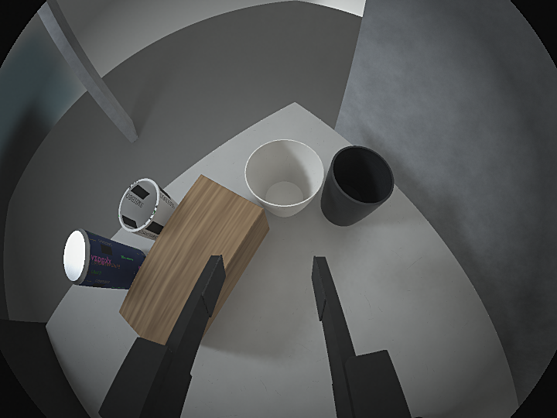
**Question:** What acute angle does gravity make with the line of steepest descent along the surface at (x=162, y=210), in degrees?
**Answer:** about 1 degree

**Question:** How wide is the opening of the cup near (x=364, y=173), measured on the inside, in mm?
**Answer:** about 67 mm

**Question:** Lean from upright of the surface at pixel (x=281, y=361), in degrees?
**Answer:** about 90 degrees

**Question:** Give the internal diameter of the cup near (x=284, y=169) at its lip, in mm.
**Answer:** about 82 mm

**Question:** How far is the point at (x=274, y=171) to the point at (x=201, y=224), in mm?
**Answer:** about 124 mm

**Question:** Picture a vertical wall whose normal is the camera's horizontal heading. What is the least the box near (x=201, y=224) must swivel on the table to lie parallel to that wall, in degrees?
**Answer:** about 60 degrees

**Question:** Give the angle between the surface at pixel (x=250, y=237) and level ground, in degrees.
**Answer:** about 89 degrees

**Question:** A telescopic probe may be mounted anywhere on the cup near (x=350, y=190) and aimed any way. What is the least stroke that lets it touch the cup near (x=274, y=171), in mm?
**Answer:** about 5 mm

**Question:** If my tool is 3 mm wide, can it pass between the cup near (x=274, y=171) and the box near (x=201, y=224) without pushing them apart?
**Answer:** yes

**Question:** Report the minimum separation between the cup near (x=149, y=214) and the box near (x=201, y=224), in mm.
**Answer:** about 7 mm

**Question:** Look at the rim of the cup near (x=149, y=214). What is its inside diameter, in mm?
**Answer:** about 58 mm

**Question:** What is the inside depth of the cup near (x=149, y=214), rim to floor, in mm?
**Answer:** about 89 mm

